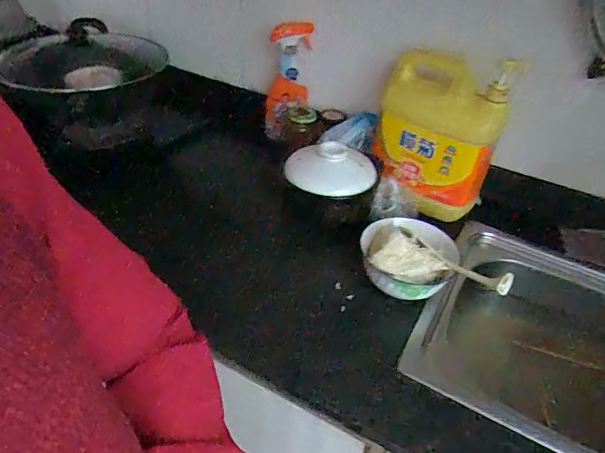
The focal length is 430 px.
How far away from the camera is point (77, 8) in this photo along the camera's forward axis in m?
1.107

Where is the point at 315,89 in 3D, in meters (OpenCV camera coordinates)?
(0.033, -0.334, 1.049)

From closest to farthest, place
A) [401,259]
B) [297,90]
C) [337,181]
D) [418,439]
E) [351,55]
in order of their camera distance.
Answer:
[418,439]
[401,259]
[337,181]
[351,55]
[297,90]

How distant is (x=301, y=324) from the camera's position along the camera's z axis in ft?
2.125

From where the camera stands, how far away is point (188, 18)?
42.05 inches

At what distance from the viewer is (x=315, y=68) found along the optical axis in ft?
3.188

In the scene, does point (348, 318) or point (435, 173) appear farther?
point (435, 173)

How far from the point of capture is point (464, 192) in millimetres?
758

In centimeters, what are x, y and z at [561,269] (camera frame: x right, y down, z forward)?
(45.4, 7.5, 75.6)

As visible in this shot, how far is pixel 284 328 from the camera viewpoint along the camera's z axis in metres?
0.643

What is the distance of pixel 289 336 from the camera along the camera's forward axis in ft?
2.095

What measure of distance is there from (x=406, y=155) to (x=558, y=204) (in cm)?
29.8

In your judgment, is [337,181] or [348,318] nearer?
[348,318]

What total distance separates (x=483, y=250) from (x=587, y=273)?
170mm

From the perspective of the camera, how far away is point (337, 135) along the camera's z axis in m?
0.882

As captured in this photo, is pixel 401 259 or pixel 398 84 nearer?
pixel 401 259

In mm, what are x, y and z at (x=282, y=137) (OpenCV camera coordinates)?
(-46, -205, 992)

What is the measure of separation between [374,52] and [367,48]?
0.055 feet

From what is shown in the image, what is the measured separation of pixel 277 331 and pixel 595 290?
21.88 inches

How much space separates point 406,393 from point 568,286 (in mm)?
404

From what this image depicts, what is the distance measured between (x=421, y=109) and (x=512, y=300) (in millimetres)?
394

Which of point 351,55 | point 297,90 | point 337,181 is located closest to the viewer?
point 337,181

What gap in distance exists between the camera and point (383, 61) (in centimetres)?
76.2
